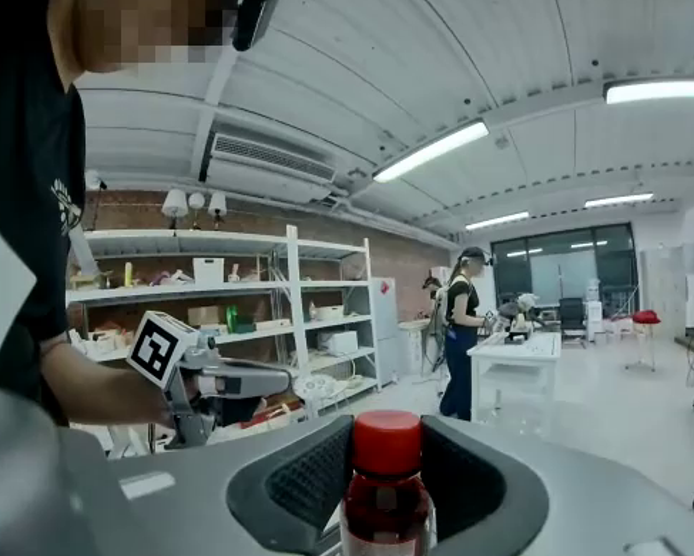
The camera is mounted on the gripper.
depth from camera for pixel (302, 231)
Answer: approximately 292.8 cm
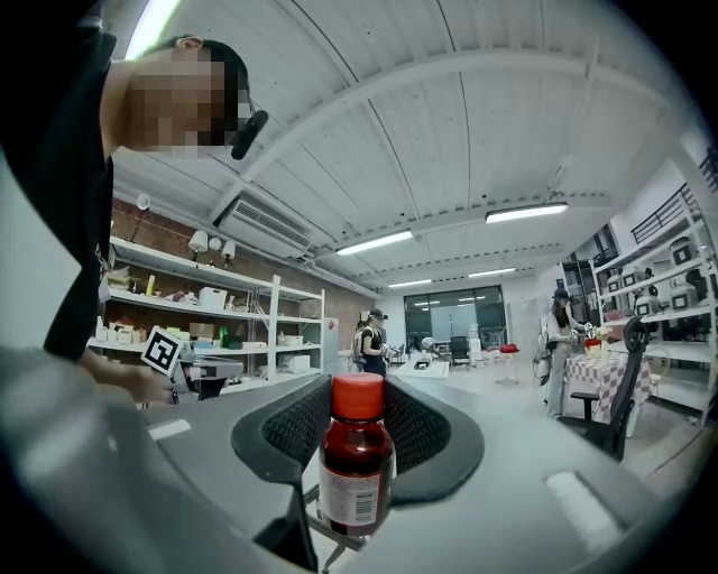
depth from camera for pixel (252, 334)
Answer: approximately 226.6 cm
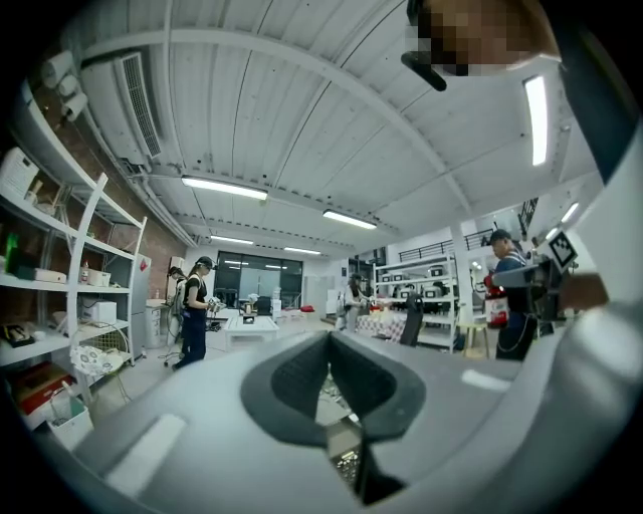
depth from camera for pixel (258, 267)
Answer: approximately 475.6 cm
